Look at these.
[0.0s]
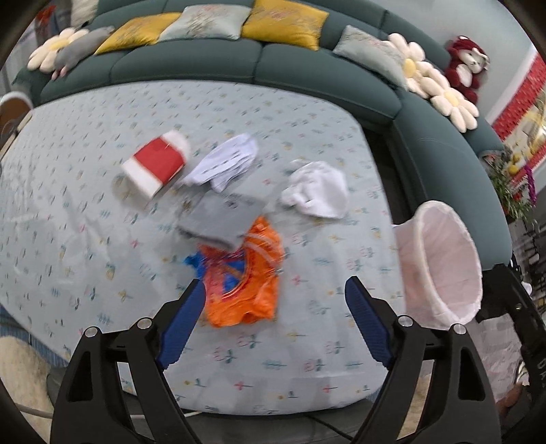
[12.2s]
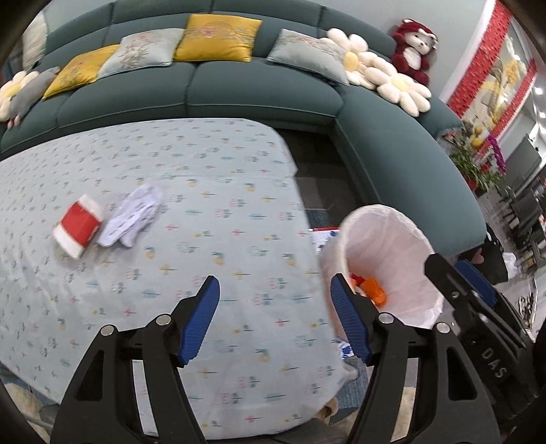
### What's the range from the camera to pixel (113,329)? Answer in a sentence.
I'd say 0.061 metres.

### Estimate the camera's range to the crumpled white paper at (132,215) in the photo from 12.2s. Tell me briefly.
0.250 metres from the camera.

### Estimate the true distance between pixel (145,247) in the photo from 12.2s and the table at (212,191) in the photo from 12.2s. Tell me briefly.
Roughly 0.136 metres.

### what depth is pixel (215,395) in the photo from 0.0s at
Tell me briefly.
Depth: 0.153 metres.

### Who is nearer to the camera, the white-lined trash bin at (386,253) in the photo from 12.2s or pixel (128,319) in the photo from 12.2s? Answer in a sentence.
The nearer one is pixel (128,319) in the photo from 12.2s.

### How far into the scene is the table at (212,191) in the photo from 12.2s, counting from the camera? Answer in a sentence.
The camera is 0.324 metres from the table at (212,191) in the photo from 12.2s.

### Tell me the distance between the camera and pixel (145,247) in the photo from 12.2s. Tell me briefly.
Looks like 0.250 metres.

